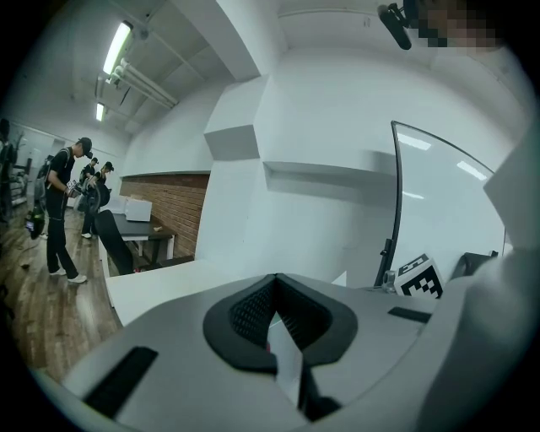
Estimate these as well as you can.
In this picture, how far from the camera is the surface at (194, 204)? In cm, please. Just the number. 117.3
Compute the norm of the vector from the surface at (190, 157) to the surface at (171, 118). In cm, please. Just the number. 129.5
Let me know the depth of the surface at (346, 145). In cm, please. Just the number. 59.8
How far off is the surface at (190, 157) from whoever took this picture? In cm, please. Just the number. 107.8
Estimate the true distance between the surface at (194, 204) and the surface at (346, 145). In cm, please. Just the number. 135.8
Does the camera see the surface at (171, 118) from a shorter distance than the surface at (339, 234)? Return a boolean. false
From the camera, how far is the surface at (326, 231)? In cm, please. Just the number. 74.6
